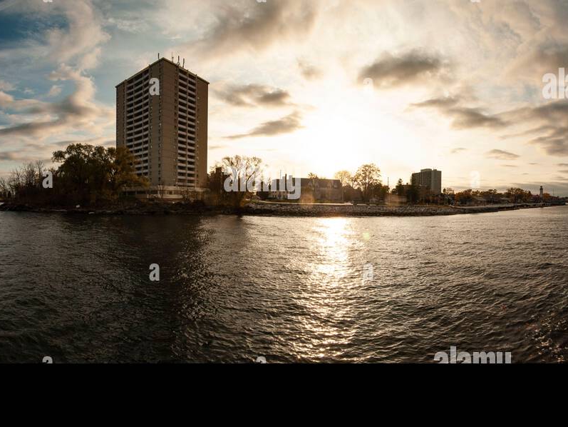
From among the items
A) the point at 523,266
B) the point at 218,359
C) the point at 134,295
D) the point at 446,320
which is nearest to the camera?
the point at 218,359

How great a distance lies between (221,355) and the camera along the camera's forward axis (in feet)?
36.4

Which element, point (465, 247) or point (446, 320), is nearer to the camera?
point (446, 320)

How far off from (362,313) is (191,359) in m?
8.10

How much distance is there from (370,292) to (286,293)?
4.71 meters

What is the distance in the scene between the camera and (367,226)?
214 feet

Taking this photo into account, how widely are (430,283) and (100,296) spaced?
19.2m

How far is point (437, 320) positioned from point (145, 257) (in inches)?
928

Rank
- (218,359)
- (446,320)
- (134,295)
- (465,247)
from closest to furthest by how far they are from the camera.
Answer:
(218,359) < (446,320) < (134,295) < (465,247)

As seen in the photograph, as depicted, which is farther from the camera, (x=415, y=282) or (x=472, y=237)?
(x=472, y=237)

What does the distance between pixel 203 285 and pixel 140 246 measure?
18772mm

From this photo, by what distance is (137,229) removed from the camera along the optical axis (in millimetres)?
53623

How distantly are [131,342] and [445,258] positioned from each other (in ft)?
87.0

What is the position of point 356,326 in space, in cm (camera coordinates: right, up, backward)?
(292, -465, -1390)

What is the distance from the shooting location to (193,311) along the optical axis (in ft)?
49.7

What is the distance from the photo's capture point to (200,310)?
605 inches

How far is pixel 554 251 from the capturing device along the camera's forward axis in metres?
34.2

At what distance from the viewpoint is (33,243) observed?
3734 cm

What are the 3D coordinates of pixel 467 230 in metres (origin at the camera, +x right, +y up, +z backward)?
(29.77, -2.85, -56.70)

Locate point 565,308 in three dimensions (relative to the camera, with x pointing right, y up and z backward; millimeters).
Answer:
(13190, -4488, -16624)

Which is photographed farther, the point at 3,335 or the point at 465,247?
the point at 465,247

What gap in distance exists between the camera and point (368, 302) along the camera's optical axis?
673 inches
